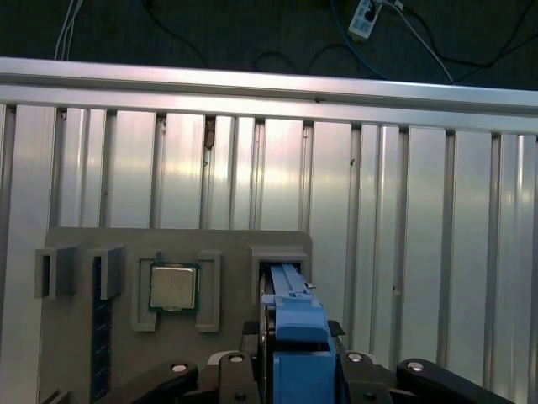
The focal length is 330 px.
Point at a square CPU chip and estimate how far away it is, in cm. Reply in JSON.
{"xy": [174, 281], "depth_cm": 24.4}
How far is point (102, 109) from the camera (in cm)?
26.9
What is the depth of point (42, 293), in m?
0.23
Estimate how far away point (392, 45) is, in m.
1.14
